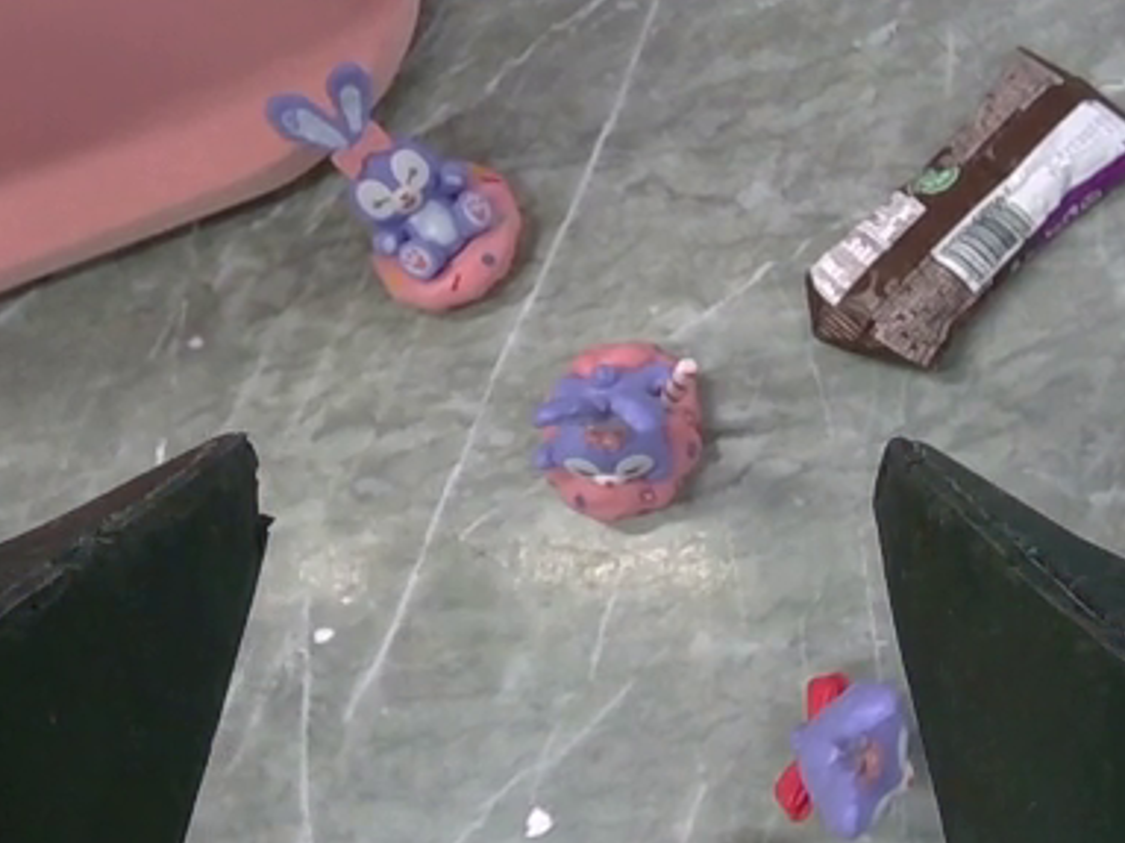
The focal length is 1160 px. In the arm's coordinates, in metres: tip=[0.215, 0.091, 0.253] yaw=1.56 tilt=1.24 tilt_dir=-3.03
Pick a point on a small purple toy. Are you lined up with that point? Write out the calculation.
Small purple toy: pixel (850, 771)
Spot straight below the gripper: (844, 633)
Gap right in the picture ≈ 0.007 m
Gap up in the picture ≈ -0.041 m
Picture right, in the arm's axes = (cos(yaw), sin(yaw)) = (cos(1.56), sin(1.56)) = (0.011, 1.000)
Picture up, in the arm's axes = (-sin(yaw), cos(yaw)) = (-1.000, 0.011)
Move = gap right × picture right + gap up × picture up = 0.007 × (0.011, 1.000) + (-0.041) × (-1.000, 0.011) = (0.041, 0.007) m
Goal = tip + move = (0.215, 0.091) + (0.041, 0.007) = (0.256, 0.098) m
Distance to move = √(0.041² + 0.007²) = 0.042 m
Lined up (within 0.02 m)? 0.042 ≥ 0.02, so no
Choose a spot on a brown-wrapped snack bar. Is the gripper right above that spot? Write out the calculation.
Brown-wrapped snack bar: pixel (1044, 148)
Spot straight below the gripper: (844, 633)
Gap right in the picture ≈ 0.077 m
Gap up in the picture ≈ 0.154 m
Picture right, in the arm's axes = (cos(yaw), sin(yaw)) = (cos(1.56), sin(1.56)) = (0.011, 1.000)
Picture up, in the arm's axes = (-sin(yaw), cos(yaw)) = (-1.000, 0.011)
Move = gap right × picture right + gap up × picture up = 0.077 × (0.011, 1.000) + 0.154 × (-1.000, 0.011) = (-0.153, 0.079) m
Goal = tip + move = (0.215, 0.091) + (-0.153, 0.079) = (0.062, 0.170) m
Distance to move = √((-0.153)² + 0.079²) = 0.172 m
Lined up (within 0.02 m)? 0.172 ≥ 0.02, so no
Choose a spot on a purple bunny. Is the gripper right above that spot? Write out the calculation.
Purple bunny: pixel (418, 198)
Spot straight below the gripper: (844, 633)
Gap right in the picture ≈ -0.145 m
Gap up in the picture ≈ 0.158 m
Picture right, in the arm's axes = (cos(yaw), sin(yaw)) = (cos(1.56), sin(1.56)) = (0.011, 1.000)
Picture up, in the arm's axes = (-sin(yaw), cos(yaw)) = (-1.000, 0.011)
Move = gap right × picture right + gap up × picture up = -0.145 × (0.011, 1.000) + 0.158 × (-1.000, 0.011) = (-0.160, -0.143) m
Goal = tip + move = (0.215, 0.091) + (-0.160, -0.143) = (0.055, -0.052) m
Distance to move = √((-0.160)² + (-0.143)²) = 0.215 m
Lined up (within 0.02 m)? 0.215 ≥ 0.02, so no
